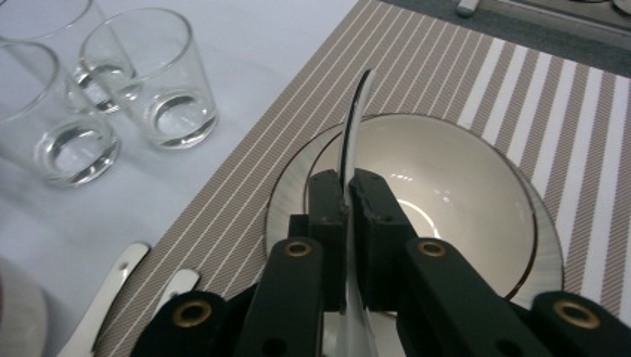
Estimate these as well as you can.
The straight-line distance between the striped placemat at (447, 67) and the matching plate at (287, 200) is 21.0cm.
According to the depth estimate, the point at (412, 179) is 20.8cm from the camera.
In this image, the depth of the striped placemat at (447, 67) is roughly 31.1cm.
